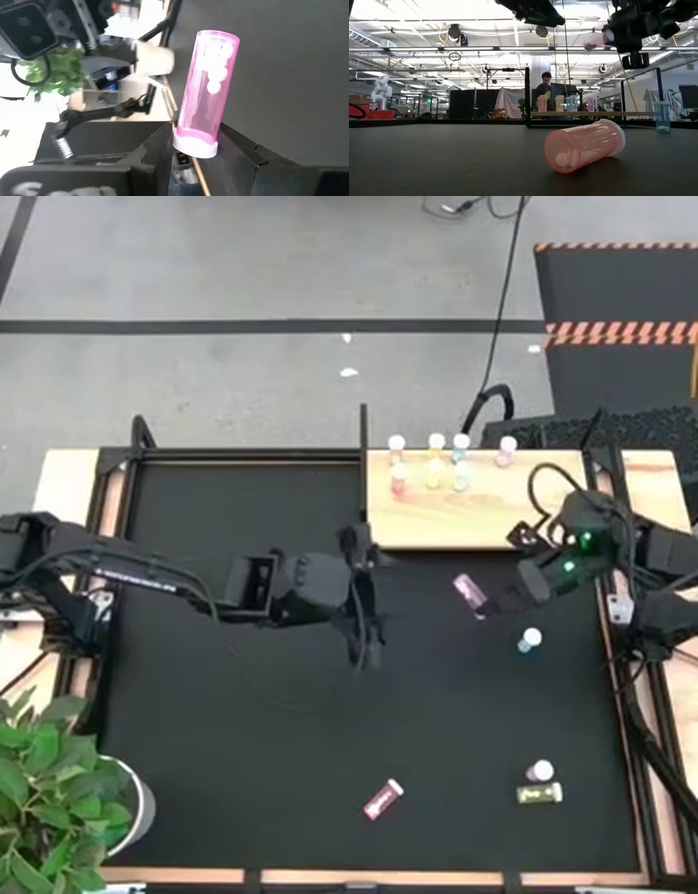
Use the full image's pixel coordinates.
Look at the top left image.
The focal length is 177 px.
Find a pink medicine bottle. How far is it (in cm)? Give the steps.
Pixel: (210, 87)
Edges: (191, 156), (217, 30)
Size in the image = sqrt((217 - 191)^2 + (156 - 30)^2) = 129 px
Real size: about 6.3 cm
Distance from the camera = focal length * real size / size in the image = 177 * 6.3 / 129 = 8.6 cm
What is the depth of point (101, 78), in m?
0.241
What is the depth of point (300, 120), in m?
0.236
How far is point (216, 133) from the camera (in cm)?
9.1
